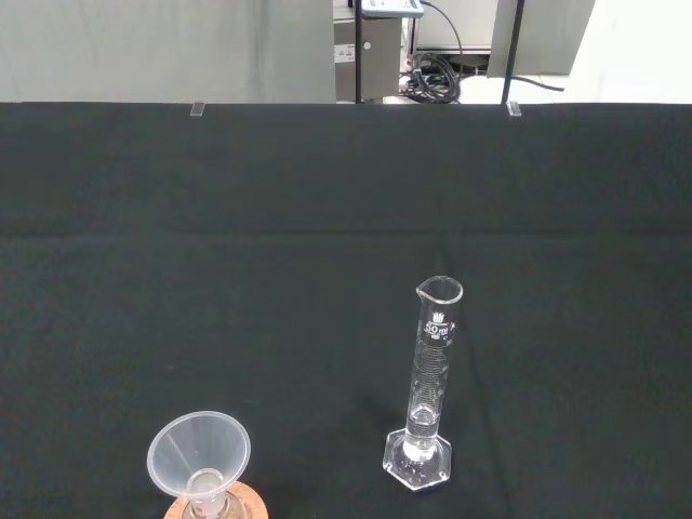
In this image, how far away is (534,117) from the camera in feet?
3.361

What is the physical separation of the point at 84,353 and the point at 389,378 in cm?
29.7

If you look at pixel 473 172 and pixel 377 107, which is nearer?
pixel 473 172

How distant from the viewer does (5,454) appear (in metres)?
0.560

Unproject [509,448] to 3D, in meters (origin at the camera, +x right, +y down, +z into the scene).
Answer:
(0.139, 0.162, 0.573)

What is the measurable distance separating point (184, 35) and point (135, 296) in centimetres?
85.0

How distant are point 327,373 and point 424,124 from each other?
50.6 cm

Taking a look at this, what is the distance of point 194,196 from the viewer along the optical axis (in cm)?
85.0

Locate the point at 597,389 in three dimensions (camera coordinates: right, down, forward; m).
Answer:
(0.233, 0.121, 0.623)

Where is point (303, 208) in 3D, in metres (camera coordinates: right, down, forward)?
(-0.058, -0.067, 0.834)

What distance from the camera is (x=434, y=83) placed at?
2.573 metres

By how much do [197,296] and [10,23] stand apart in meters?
0.726

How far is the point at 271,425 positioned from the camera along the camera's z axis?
586 millimetres

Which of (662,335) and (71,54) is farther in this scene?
(71,54)

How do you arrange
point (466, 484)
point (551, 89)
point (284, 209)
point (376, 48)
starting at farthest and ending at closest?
point (551, 89)
point (376, 48)
point (284, 209)
point (466, 484)

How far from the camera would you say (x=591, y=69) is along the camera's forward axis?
171.4 cm

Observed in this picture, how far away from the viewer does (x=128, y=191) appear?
2.801 feet

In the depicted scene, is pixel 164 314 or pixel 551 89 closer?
pixel 164 314

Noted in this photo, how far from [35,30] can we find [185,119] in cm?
38.0

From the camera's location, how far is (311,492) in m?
0.538

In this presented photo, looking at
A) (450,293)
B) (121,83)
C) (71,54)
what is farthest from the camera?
(121,83)

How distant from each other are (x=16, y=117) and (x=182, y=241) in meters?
0.415

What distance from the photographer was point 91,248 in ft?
2.519
